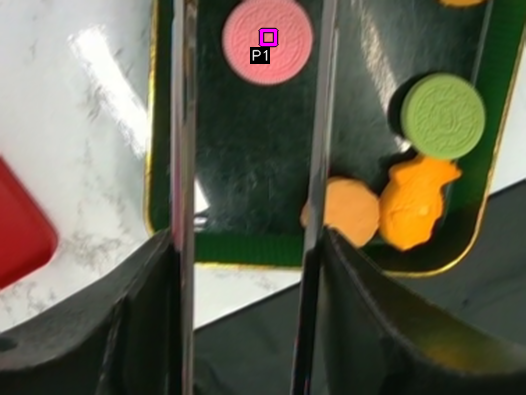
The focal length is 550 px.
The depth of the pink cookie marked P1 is 27 centimetres.
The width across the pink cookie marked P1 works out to 4 centimetres.
